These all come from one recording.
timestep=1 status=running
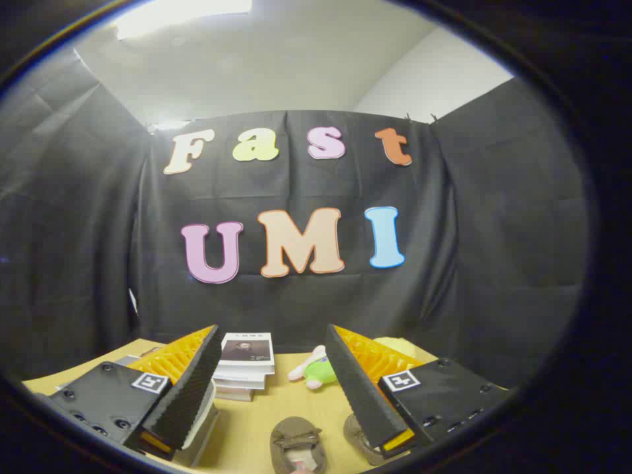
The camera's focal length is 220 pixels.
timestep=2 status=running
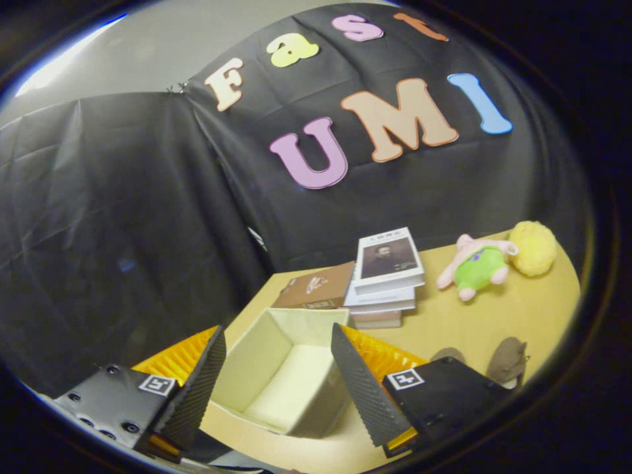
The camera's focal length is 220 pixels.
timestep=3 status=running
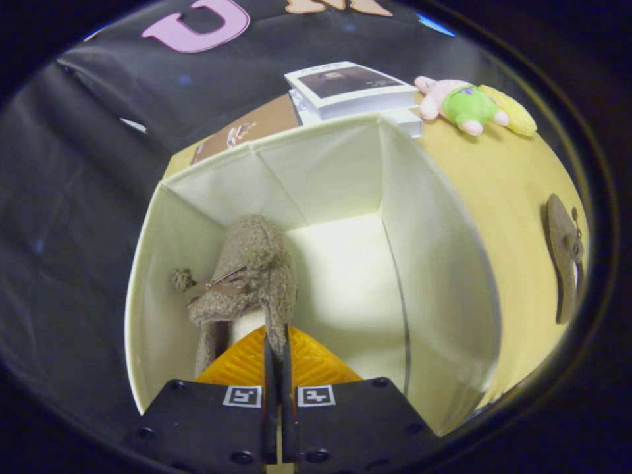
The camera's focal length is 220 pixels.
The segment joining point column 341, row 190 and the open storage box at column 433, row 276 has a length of 13 centimeters.
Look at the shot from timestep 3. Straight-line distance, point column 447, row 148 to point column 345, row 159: 27 centimeters.
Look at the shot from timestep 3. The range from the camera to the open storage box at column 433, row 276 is 13 centimeters.
